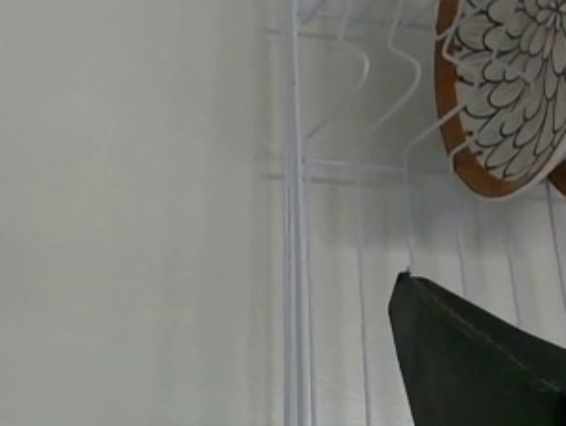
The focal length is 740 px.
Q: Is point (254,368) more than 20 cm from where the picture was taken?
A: Yes.
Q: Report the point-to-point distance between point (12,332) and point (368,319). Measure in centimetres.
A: 19.8
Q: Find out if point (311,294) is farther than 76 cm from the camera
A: No.
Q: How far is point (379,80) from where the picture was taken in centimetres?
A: 50.7
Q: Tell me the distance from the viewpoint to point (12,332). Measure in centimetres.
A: 38.0
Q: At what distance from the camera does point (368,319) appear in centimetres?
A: 43.2
